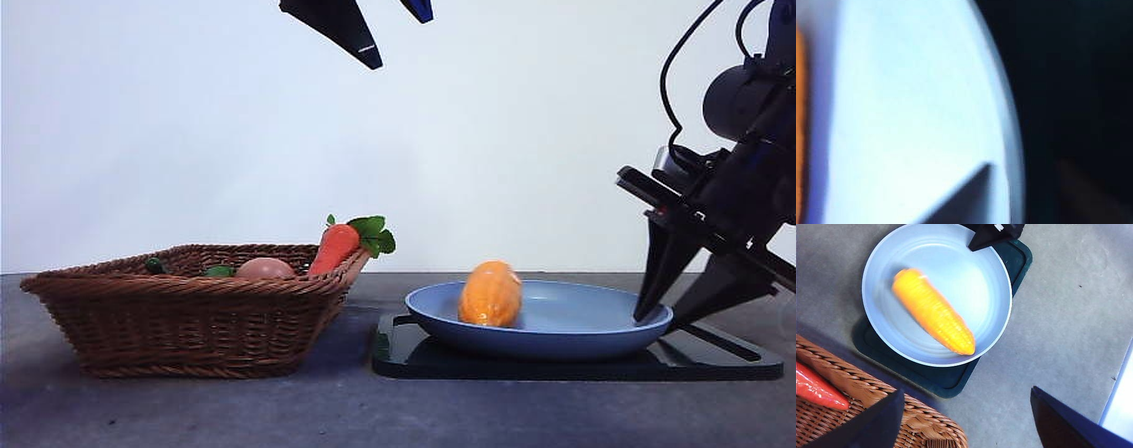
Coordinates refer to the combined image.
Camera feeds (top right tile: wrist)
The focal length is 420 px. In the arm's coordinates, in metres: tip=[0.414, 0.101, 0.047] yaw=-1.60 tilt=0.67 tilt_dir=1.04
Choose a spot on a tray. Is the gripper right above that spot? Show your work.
Tray: at (1119, 84)
Going straight down, the gripper lands at: (1043, 166)
Gap right in the picture ~ 0.023 m
Gap up in the picture ~ 0.028 m
Picture right, in the arm's axes = (cos(yaw), sin(yaw)) = (cos(-1.60), sin(-1.60)) = (-0.029, -1.000)
Picture up, in the arm's axes = (-sin(yaw), cos(yaw)) = (1.000, -0.029)
Move = gap right * picture right + gap up * picture up = 0.023 * (-0.029, -1.000) + 0.028 * (1.000, -0.029) = (0.027, -0.024) m
Target = tip + move = (0.414, 0.101) + (0.027, -0.024) = (0.441, 0.077) m
Length of the move = sqrt(0.027**2 + (-0.024)**2) = 0.036 m
Lined up (within 0.02 m)? 0.036 >= 0.02, so no
